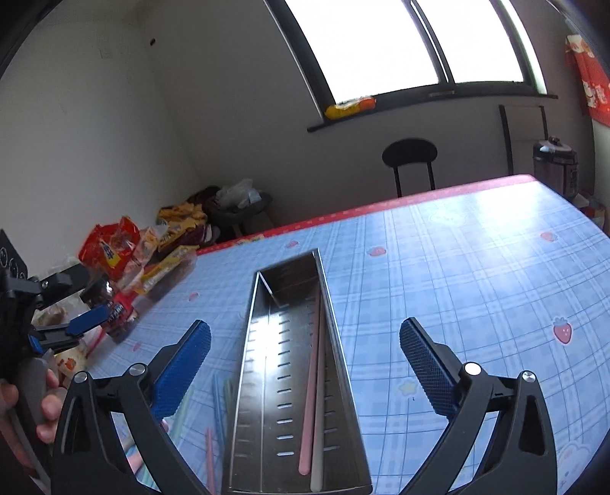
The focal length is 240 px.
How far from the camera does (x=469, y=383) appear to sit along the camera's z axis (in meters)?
0.05

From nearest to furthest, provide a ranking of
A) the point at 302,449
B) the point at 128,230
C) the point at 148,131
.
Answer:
the point at 302,449, the point at 128,230, the point at 148,131

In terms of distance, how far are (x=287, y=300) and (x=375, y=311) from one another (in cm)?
12.4

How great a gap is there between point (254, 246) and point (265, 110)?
2.982 ft

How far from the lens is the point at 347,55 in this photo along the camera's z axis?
0.89 metres

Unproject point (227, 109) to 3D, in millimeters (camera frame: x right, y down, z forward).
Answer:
(-427, -802, 1086)

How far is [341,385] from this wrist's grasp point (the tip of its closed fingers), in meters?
0.06

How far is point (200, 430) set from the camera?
0.566ft

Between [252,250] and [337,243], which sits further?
[252,250]

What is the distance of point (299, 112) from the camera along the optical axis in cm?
102.8

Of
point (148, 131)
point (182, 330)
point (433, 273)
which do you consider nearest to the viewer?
point (433, 273)

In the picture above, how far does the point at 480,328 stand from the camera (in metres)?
0.16

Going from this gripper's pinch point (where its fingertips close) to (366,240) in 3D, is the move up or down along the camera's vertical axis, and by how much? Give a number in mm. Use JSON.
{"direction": "up", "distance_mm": 57}

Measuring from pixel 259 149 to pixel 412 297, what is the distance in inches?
46.28

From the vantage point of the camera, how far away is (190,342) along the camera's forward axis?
91 mm

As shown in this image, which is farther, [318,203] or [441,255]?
[318,203]

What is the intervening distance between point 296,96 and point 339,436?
1260mm

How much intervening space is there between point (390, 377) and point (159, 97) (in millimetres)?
1729

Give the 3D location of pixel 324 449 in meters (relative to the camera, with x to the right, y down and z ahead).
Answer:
(0.015, 0.149, 0.131)

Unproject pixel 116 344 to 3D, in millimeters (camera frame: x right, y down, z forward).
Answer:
(-427, 208, 379)

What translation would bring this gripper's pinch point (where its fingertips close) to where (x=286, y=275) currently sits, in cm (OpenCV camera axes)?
(-2.5, -0.5, 20.1)

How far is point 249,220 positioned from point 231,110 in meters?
0.65

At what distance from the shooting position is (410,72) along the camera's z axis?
867 millimetres

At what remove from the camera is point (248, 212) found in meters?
1.08

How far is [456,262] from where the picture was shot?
9.55 inches

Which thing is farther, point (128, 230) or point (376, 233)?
point (128, 230)

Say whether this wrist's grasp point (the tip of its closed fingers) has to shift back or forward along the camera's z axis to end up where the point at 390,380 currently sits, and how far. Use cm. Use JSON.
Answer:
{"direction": "forward", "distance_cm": 3.6}
